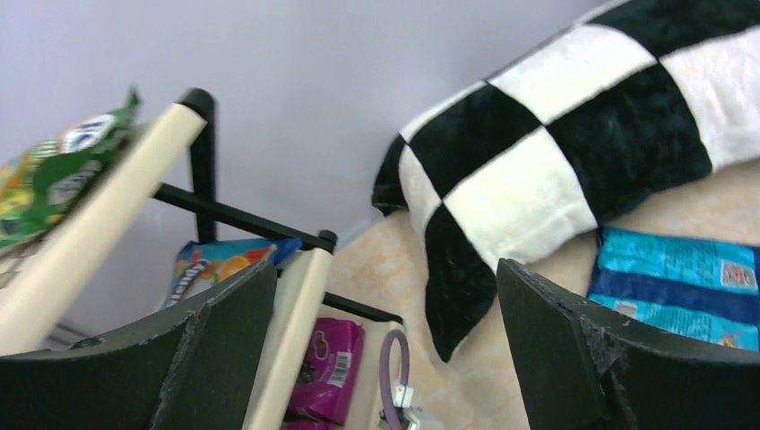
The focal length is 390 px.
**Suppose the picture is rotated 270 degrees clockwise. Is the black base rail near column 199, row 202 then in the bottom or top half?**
bottom

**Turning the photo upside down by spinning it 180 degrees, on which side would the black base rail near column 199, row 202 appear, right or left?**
right

